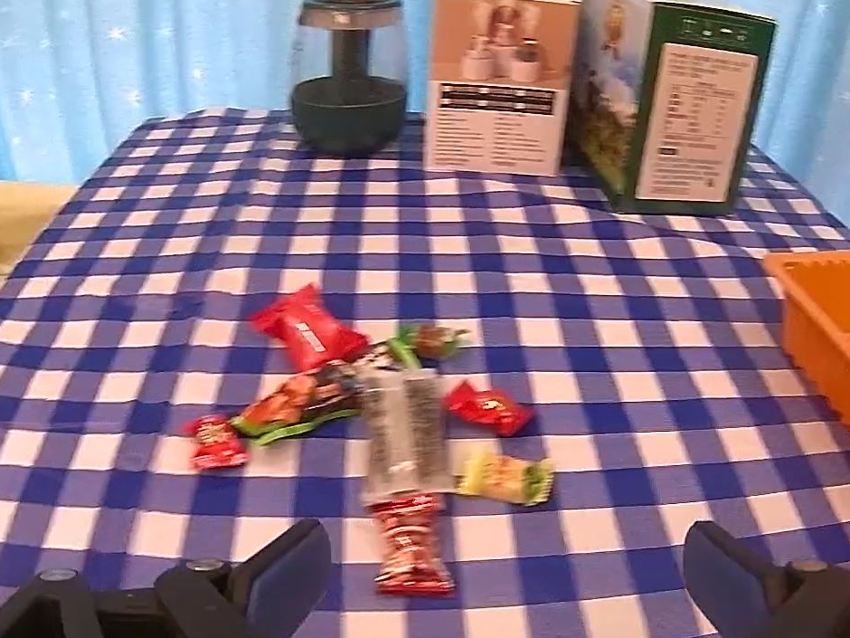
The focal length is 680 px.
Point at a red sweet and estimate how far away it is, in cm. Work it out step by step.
Pixel: (488, 408)
Endpoints: (449, 390), (525, 424)
Span in pixels = √((525 − 449)² + (424 − 390)²) = 83 px
Actual span ≈ 4.8 cm
Depth = focal length × actual span ÷ span in pixels = 680 × 4.8 ÷ 83 = 39.3 cm
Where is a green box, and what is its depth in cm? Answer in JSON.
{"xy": [669, 69], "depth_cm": 52.6}
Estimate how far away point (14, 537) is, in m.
0.284
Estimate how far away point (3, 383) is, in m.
0.358
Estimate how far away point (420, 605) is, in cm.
29.9
